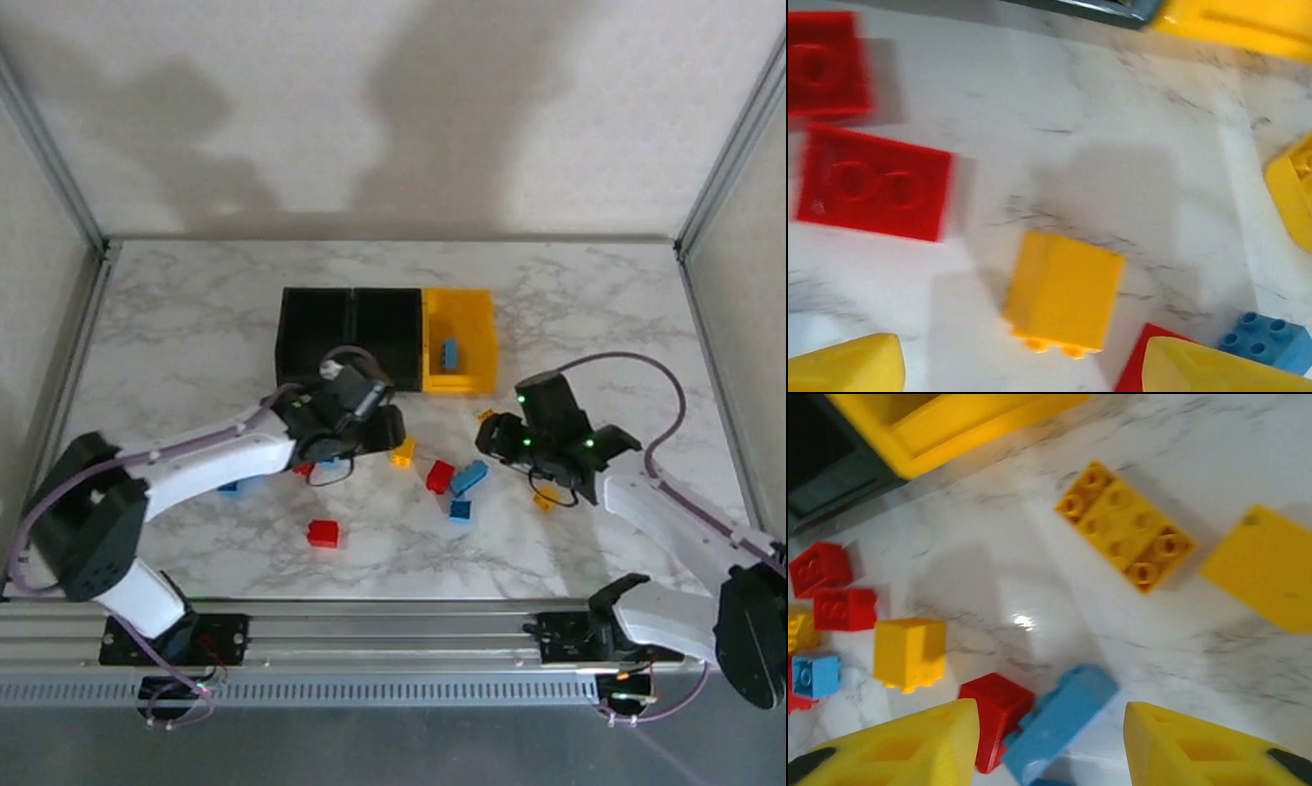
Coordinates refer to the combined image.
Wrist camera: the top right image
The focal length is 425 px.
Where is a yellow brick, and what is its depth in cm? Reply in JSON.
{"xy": [1063, 290], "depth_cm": 15.4}
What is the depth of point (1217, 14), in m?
0.167
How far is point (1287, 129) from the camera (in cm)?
23.2
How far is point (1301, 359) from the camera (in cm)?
19.7
